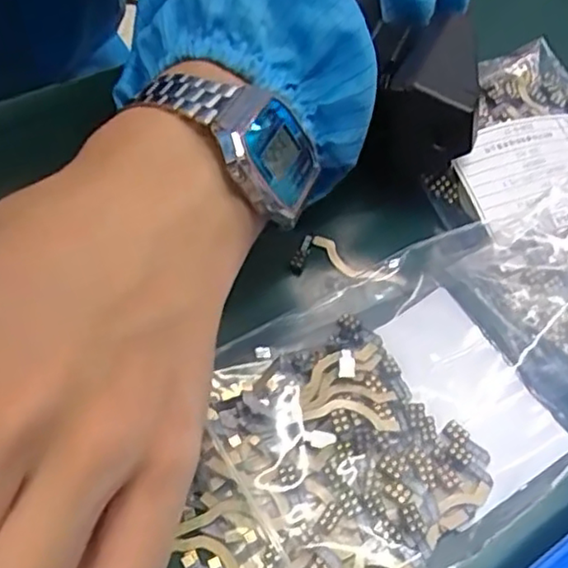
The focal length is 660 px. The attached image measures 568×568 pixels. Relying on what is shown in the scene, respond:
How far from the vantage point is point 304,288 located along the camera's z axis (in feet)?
0.79

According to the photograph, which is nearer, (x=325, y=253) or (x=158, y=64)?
(x=158, y=64)

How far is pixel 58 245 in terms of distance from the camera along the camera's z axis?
157 millimetres

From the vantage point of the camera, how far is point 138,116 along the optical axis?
0.635 feet

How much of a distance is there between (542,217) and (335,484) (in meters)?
0.13

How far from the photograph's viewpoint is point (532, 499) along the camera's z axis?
0.19m

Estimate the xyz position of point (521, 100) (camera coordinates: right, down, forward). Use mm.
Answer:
(98, -76, 273)

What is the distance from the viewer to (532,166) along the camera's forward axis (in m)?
0.25

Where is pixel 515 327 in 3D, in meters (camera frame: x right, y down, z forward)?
(0.079, 0.015, 0.222)

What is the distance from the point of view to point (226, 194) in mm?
190

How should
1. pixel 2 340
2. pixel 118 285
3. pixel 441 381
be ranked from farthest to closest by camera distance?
1. pixel 441 381
2. pixel 118 285
3. pixel 2 340

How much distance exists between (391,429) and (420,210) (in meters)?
0.09

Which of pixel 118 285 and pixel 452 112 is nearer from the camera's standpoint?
pixel 118 285

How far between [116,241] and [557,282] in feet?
0.51

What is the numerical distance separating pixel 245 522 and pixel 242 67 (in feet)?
0.46

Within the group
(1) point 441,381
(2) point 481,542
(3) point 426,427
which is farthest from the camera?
(1) point 441,381

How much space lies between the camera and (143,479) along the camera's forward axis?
0.15 meters

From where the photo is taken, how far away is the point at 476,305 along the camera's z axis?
224 mm

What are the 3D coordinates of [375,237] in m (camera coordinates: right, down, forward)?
(0.037, -0.019, 0.263)

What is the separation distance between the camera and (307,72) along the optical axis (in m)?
0.22

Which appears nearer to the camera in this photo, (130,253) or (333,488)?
(130,253)

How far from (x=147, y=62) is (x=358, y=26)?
0.07 metres

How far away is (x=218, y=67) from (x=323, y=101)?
0.04m
